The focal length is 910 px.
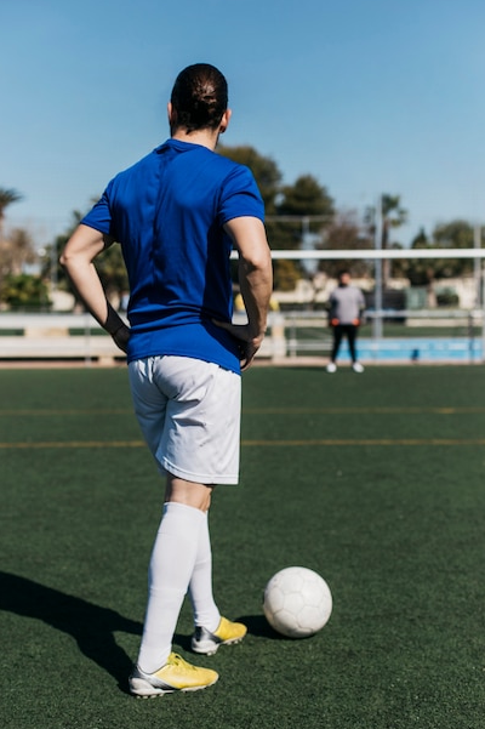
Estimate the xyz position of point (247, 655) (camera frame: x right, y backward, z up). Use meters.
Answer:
(0.02, -3.46, -1.10)

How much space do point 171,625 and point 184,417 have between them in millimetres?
707

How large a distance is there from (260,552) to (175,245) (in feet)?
7.76

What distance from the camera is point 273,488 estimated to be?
656 cm

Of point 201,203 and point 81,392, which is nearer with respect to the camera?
point 201,203

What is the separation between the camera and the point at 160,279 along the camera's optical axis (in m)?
3.02

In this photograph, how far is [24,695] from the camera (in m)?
3.06

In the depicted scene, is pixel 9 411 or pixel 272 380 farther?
pixel 272 380

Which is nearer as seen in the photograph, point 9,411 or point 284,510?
point 284,510

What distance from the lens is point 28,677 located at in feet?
10.6

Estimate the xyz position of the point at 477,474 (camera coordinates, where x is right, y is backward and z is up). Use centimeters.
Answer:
(180, -702, -85)

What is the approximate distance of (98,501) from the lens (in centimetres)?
611

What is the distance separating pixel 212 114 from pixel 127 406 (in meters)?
9.07

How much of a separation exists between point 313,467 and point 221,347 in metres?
4.42

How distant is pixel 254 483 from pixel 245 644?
10.5 ft

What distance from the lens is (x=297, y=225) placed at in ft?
163

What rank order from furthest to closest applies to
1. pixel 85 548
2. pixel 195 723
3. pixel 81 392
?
1. pixel 81 392
2. pixel 85 548
3. pixel 195 723

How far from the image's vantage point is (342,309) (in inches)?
688

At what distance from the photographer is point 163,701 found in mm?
3042

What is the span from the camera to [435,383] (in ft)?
49.3

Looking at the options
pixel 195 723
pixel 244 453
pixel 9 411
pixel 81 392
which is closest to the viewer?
pixel 195 723

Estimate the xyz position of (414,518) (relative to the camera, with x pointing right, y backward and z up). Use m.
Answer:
(1.05, -5.60, -0.94)

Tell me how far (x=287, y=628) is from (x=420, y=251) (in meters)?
4.16
